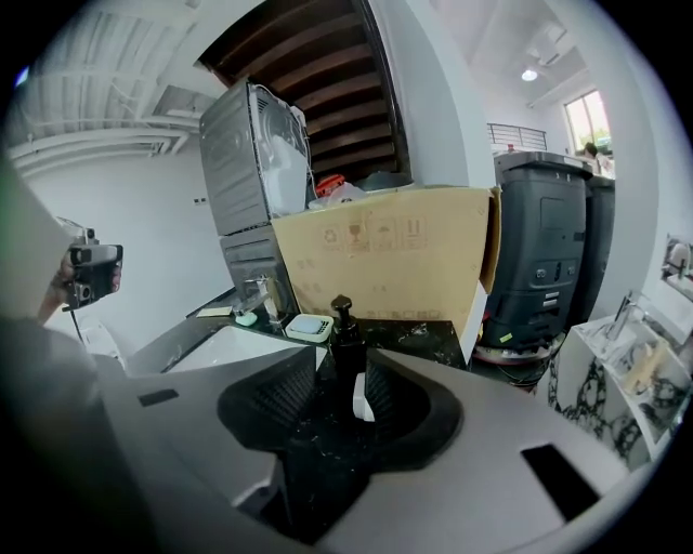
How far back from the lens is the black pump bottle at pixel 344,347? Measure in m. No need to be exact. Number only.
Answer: 0.28
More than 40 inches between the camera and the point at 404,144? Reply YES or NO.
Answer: YES
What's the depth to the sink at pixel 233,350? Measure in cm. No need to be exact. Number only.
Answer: 40
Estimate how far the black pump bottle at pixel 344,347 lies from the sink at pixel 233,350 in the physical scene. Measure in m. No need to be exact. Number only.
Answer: 0.36
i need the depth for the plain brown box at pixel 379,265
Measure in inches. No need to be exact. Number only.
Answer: 15
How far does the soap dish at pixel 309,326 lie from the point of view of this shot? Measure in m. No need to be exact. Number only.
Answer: 0.42
